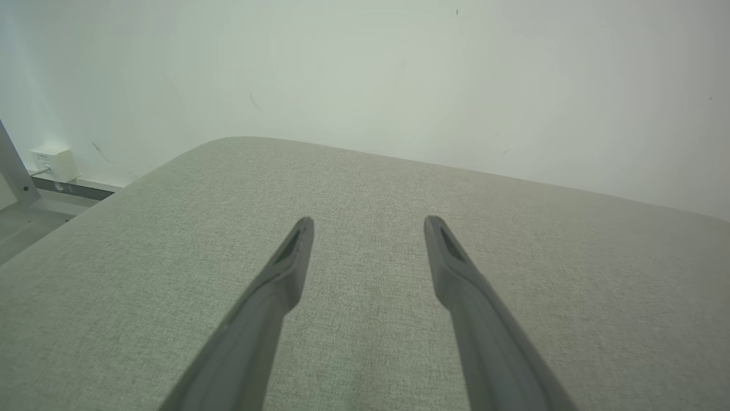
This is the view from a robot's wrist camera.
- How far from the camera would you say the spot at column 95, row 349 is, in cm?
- 16.9 centimeters.
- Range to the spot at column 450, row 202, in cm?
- 34.3 centimeters.
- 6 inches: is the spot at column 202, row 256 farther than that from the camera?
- Yes.
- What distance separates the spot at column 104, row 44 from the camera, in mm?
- 570 millimeters.
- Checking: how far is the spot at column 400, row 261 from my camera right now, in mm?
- 251 millimeters.
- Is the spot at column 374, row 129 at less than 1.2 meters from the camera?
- Yes.
